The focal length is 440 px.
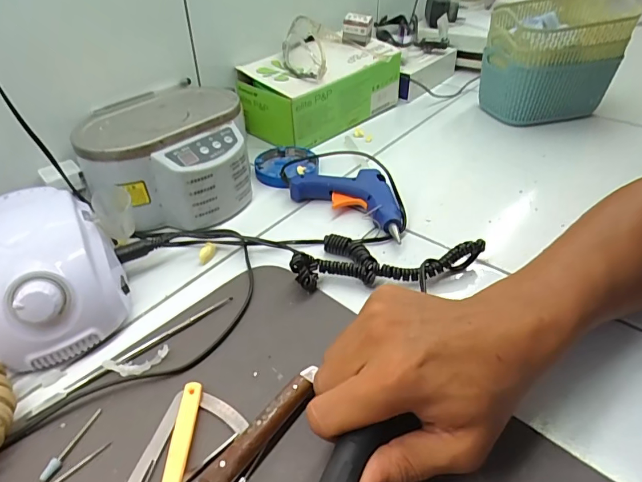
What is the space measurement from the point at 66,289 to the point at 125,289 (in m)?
0.050

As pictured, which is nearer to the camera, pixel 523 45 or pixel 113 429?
pixel 113 429

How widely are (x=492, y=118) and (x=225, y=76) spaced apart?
1.273 feet

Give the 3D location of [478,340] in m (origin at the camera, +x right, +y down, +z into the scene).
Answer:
(0.088, 0.056, 0.249)

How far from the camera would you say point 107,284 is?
1.100 ft

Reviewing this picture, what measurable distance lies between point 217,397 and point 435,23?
28.34 inches

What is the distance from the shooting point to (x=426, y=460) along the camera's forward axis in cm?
22.9

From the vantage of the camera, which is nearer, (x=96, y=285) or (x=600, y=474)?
(x=600, y=474)

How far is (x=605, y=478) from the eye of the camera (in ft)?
0.863

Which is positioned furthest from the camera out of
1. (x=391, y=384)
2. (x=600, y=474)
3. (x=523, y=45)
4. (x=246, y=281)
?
(x=523, y=45)

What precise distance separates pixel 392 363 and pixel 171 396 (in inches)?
6.34

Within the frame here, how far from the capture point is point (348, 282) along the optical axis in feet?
1.267

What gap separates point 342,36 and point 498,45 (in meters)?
0.220

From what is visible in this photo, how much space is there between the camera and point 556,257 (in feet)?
1.057

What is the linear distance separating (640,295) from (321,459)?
248mm

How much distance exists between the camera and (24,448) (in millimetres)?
270

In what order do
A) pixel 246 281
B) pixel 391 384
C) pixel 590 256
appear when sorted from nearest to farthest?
pixel 391 384, pixel 590 256, pixel 246 281

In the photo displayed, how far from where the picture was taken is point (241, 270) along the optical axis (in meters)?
0.398

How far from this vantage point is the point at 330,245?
0.414 metres

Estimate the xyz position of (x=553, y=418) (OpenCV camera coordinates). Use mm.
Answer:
(150, 115, 290)

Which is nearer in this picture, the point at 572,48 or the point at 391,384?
the point at 391,384

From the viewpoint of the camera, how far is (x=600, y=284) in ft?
0.964

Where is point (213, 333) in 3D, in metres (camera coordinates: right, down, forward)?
(-0.084, 0.072, 0.339)
